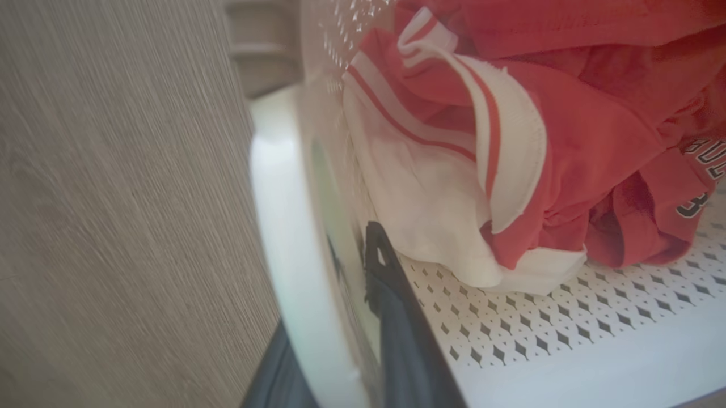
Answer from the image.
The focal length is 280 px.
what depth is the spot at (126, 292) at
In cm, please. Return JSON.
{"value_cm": 24.5}

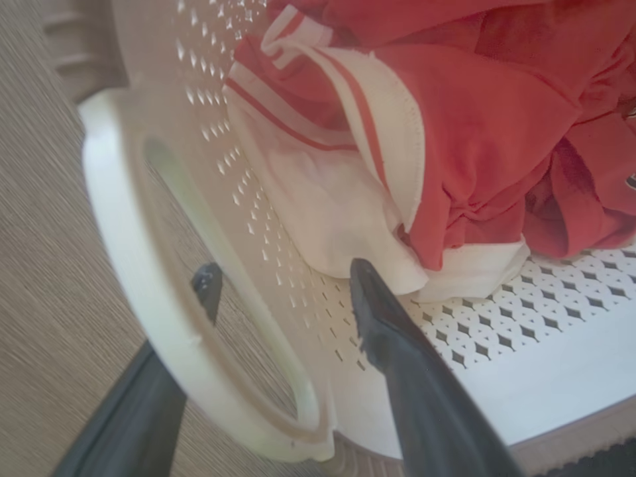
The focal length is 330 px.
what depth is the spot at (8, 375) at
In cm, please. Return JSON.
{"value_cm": 25.3}

